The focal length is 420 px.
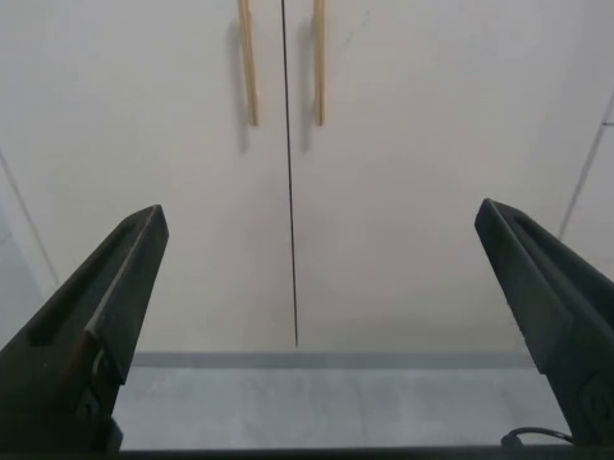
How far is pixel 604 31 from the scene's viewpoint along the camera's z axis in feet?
1.543

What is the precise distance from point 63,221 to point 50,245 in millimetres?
55

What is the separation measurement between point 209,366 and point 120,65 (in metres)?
0.611

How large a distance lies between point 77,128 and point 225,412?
1.881 feet

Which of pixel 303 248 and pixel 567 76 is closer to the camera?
pixel 567 76

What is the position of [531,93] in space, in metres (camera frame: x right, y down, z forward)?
(0.268, -0.164, 0.507)

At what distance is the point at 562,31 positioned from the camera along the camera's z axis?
18.40 inches

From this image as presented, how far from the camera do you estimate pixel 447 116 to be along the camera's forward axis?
0.519 m

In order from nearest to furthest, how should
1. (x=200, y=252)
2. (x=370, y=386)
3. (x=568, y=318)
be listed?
(x=568, y=318), (x=200, y=252), (x=370, y=386)

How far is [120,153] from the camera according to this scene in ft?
1.729

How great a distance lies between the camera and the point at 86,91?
1.572 ft

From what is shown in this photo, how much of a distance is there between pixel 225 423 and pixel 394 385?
0.340 metres

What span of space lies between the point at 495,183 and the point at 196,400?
664 mm

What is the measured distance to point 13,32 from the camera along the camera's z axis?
43.9cm

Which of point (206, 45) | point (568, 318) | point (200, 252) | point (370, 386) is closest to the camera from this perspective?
point (568, 318)

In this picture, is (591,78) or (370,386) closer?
(591,78)

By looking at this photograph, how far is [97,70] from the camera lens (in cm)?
46.7

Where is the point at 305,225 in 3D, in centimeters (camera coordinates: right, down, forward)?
(-0.5, -0.7, 60.7)

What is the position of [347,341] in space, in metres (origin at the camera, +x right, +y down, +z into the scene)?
(0.071, 0.205, 0.764)

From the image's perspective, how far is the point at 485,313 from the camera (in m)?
0.733

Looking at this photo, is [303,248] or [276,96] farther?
[303,248]

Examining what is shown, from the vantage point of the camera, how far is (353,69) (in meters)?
0.481

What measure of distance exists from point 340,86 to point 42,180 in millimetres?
410
